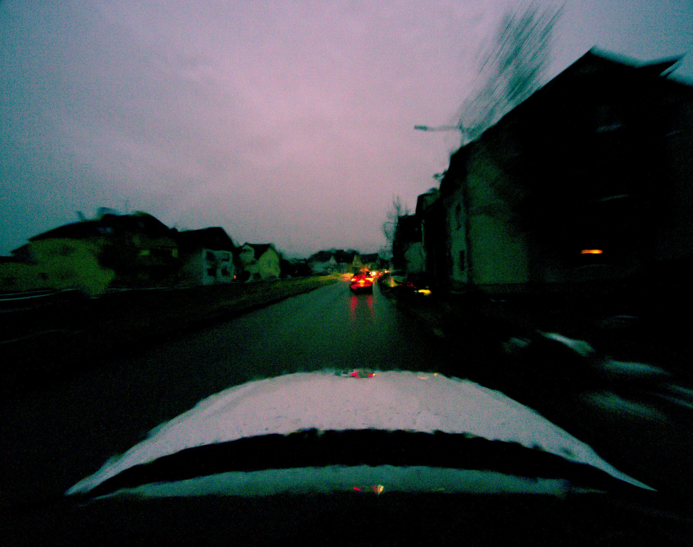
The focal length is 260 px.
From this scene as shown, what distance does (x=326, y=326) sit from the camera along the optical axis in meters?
7.53

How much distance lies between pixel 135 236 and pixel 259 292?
26.9 meters

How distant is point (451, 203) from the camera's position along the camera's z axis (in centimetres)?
488

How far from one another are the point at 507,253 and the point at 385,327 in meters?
8.71

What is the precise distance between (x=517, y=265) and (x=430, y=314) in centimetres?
643

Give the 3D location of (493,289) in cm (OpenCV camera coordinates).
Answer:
(690, 82, 1261)

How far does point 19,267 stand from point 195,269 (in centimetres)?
1841

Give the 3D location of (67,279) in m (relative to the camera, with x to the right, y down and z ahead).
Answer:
(-32.40, 0.88, 29.57)

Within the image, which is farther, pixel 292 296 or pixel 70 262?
pixel 70 262

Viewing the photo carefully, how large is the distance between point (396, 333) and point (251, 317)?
5.31 metres

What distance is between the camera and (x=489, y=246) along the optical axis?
41.4 feet

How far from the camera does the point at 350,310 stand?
10510mm

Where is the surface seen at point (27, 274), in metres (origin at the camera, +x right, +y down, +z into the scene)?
(-38.81, 0.36, 31.05)

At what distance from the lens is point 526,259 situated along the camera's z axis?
12292 mm

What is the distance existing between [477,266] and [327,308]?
761 cm

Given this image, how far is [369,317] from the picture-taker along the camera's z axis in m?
8.94

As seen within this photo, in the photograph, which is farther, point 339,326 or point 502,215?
point 339,326

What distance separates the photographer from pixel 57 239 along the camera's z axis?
29.9m

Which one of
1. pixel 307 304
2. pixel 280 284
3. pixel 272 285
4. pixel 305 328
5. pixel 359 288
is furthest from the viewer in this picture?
pixel 359 288

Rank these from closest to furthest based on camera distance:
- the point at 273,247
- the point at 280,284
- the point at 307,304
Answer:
the point at 307,304 → the point at 280,284 → the point at 273,247

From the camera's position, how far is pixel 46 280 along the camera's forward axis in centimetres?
3022

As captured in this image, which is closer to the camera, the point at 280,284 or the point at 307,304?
the point at 307,304

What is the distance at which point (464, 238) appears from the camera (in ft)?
47.4
